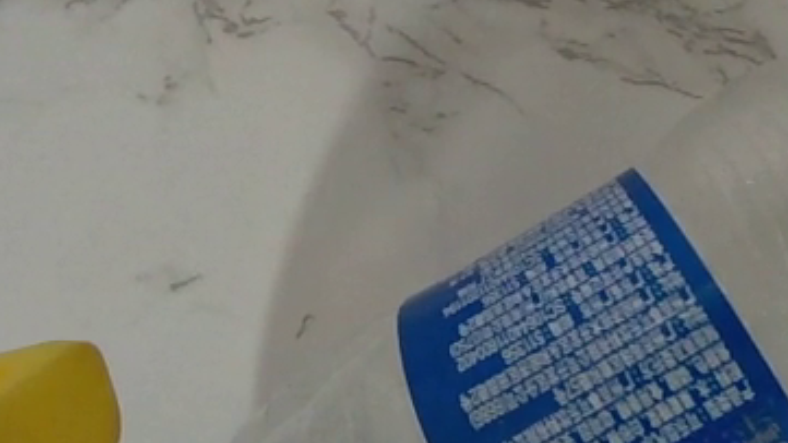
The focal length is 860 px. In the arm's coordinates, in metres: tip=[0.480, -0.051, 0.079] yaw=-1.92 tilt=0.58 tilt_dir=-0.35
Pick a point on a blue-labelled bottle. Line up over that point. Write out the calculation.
Blue-labelled bottle: at (677, 376)
Spot straight below the gripper: (516, 371)
Gap right in the picture ≈ 0.019 m
Gap up in the picture ≈ 0.001 m
Picture right, in the arm's axes = (cos(yaw), sin(yaw)) = (cos(-1.92), sin(-1.92)) = (-0.342, -0.940)
Picture up, in the arm's axes = (-sin(yaw), cos(yaw)) = (0.940, -0.342)
Move = gap right * picture right + gap up * picture up = 0.019 * (-0.342, -0.940) + 0.001 * (0.940, -0.342) = (-0.006, -0.018) m
Goal = tip + move = (0.480, -0.051) + (-0.006, -0.018) = (0.474, -0.069) m
Distance to move = sqrt((-0.006)^2 + (-0.018)^2) = 0.019 m
Lined up before the move (within 0.02 m)? 0.019 < 0.02, so yes
